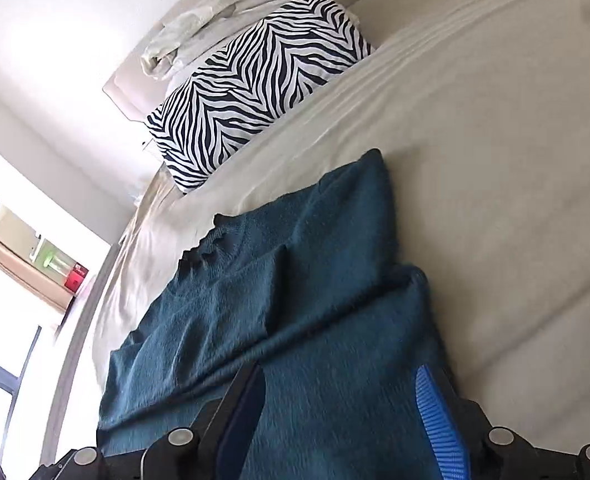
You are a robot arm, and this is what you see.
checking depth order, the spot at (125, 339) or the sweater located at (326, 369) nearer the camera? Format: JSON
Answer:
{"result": "sweater located at (326, 369)"}
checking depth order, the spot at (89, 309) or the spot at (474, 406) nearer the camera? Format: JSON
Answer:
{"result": "spot at (474, 406)"}
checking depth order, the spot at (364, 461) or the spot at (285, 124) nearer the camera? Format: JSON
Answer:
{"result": "spot at (364, 461)"}
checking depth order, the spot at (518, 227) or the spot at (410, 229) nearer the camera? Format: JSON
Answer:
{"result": "spot at (518, 227)"}
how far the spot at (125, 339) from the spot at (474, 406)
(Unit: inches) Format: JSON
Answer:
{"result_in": 24.4}
